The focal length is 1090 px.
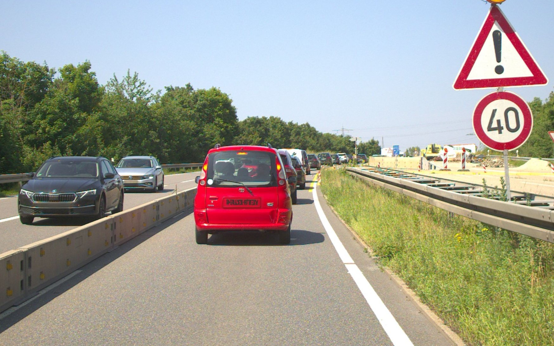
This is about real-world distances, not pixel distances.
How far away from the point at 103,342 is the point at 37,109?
60314mm

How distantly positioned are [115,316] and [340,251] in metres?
7.48

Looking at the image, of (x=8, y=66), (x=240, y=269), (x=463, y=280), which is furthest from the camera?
(x=8, y=66)

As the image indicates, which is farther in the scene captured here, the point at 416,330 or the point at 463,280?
the point at 463,280

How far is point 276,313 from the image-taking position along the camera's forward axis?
34.2ft

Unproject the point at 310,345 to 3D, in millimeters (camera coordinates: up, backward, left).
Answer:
(-1375, -8732, -274)

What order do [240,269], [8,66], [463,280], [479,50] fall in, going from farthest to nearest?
1. [8,66]
2. [240,269]
3. [479,50]
4. [463,280]

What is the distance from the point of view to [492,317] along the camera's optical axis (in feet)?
27.7

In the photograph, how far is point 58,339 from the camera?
29.4ft

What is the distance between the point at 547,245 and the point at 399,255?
5229 mm

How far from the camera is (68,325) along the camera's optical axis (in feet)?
31.7

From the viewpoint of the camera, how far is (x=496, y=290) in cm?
939

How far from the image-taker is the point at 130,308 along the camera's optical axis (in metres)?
10.9

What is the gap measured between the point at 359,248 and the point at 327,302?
6443 millimetres

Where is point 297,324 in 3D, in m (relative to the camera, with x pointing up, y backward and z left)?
(-1.38, -9.97, -0.18)

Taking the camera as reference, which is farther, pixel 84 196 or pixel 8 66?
pixel 8 66

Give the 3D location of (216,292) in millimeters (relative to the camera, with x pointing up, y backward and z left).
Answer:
(-1309, -11951, 670)

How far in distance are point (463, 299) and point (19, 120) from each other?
57.5 metres

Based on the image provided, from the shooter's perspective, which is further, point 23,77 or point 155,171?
point 23,77

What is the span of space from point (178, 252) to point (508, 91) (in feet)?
19.7

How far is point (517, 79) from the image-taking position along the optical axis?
13153 millimetres

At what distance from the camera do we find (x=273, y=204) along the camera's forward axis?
17.7 meters

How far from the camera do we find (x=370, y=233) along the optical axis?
726 inches
